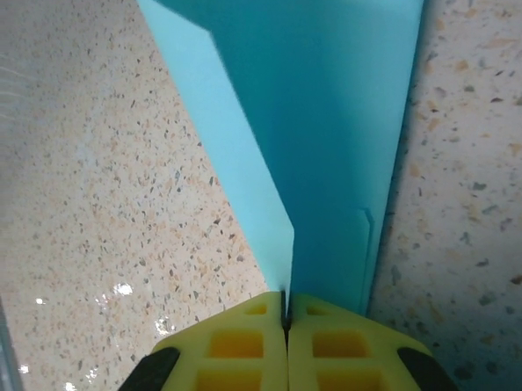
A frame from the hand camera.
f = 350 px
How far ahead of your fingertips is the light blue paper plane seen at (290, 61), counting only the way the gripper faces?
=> 1.2 inches
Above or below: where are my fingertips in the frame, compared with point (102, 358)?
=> above
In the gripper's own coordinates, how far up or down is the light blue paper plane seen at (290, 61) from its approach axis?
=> up: 2.4 inches
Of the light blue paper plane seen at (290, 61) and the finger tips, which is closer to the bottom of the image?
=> the finger tips
